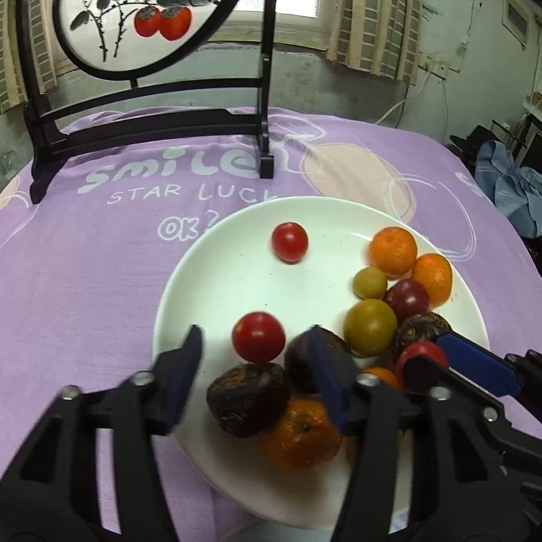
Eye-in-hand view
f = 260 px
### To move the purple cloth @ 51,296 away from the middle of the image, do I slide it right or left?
left

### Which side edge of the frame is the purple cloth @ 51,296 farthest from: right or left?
right

